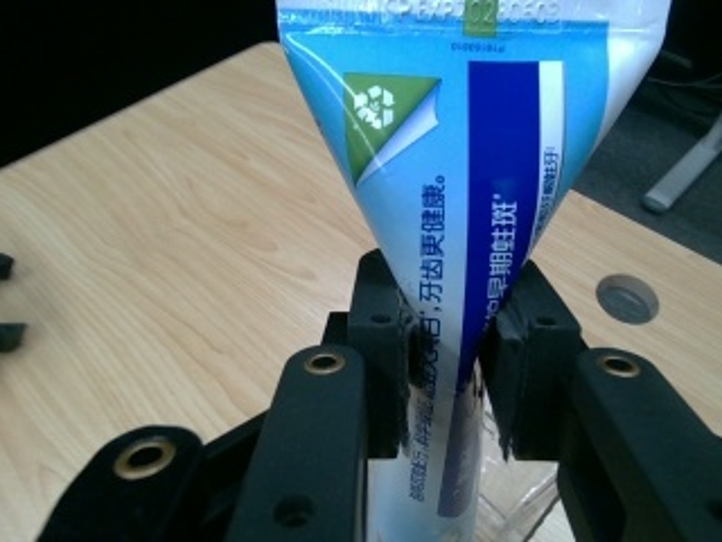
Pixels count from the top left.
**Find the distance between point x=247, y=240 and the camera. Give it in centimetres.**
Approximately 44.4 centimetres.

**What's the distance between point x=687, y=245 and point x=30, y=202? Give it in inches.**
They're about 53.5 inches apart.

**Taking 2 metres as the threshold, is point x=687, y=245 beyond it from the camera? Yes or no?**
No.

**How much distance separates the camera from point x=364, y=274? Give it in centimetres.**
It's 9.4 centimetres away.

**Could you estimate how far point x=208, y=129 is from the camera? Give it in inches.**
I'd estimate 21.6 inches.

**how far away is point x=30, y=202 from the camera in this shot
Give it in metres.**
Around 0.496 metres.

